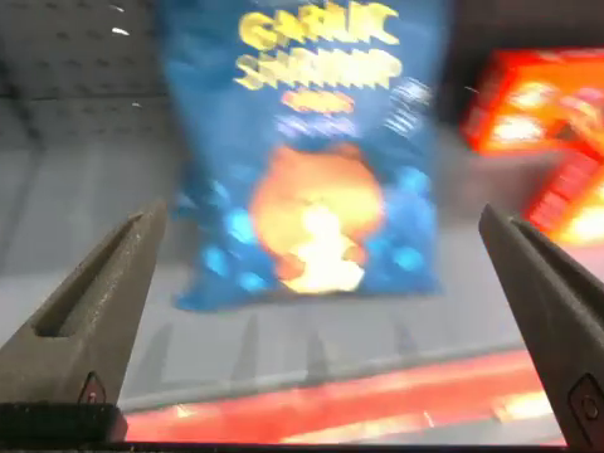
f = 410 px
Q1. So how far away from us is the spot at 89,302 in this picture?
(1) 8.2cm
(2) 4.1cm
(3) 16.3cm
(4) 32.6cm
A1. 1

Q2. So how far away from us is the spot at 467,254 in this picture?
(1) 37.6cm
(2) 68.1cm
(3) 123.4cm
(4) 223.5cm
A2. 1

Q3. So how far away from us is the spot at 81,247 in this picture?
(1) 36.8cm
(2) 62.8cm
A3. 1

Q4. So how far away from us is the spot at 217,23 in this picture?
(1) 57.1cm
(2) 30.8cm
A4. 2

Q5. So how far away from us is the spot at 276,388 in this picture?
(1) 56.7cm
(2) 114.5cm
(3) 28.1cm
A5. 3

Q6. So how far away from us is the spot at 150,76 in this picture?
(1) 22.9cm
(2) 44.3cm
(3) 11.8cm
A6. 2

